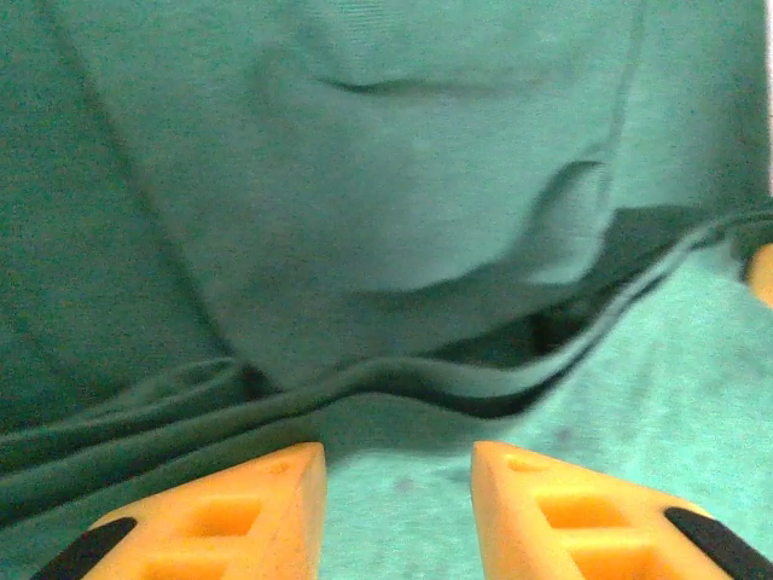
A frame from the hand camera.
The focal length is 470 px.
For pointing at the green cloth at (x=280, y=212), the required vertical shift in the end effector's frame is up.
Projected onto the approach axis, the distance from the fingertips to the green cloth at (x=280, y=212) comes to 3.0 cm.
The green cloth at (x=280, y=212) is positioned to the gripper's left.
